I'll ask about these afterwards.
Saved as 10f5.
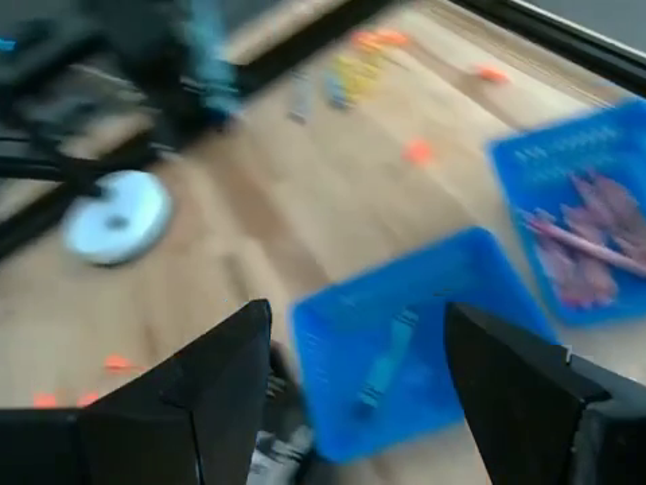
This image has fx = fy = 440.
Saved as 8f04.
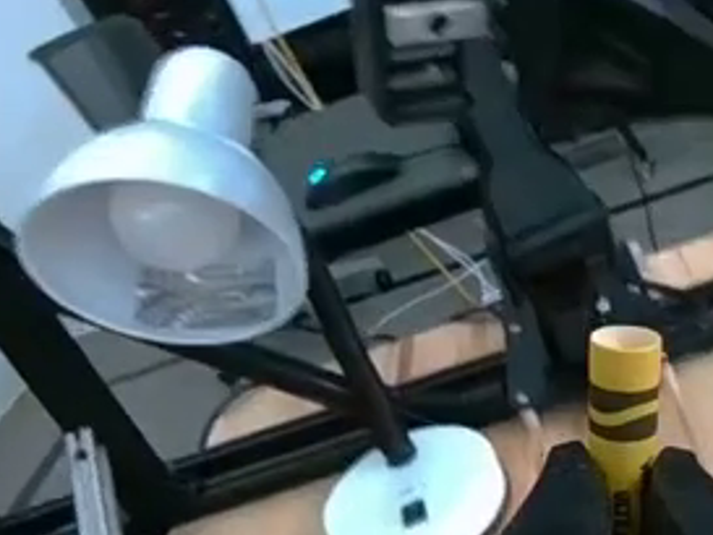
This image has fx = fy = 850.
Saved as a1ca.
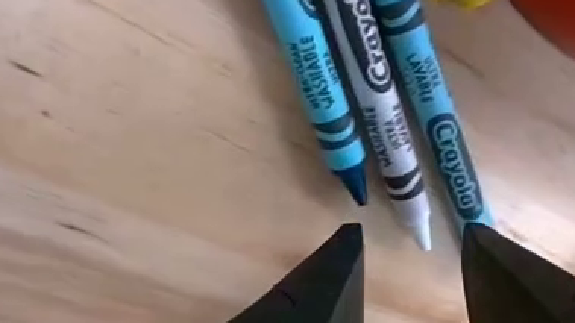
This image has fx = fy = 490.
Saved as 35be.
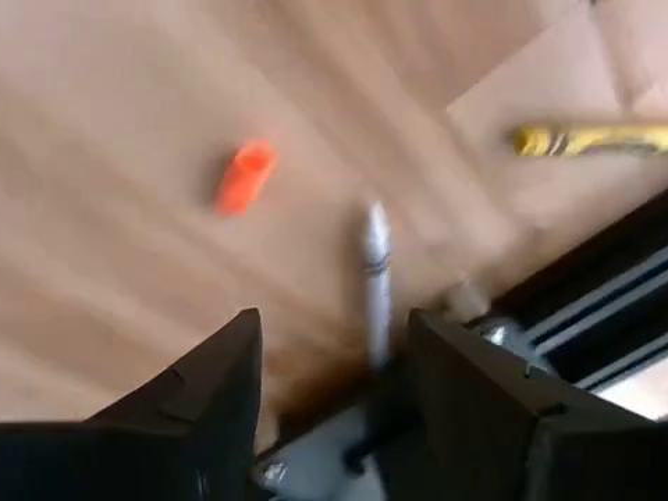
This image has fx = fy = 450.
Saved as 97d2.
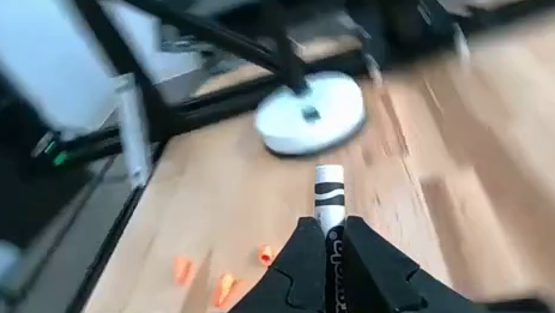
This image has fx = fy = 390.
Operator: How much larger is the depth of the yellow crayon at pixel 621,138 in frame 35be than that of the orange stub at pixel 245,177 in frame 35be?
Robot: It's 2.2cm farther away.
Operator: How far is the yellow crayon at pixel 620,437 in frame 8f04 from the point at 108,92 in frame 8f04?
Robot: approx 282.5cm
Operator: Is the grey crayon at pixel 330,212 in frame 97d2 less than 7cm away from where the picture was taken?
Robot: No
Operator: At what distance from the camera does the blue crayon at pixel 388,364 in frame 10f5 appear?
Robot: About 33.2cm from the camera.
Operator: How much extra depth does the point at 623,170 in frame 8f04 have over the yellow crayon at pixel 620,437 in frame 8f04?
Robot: Just about 294.9cm.
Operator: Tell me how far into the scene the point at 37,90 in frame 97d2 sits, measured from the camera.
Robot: The camera is 265.7cm from the point at 37,90 in frame 97d2.
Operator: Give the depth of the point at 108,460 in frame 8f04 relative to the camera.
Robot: It's about 68.4cm away.
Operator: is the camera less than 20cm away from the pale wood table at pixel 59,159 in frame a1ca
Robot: Yes
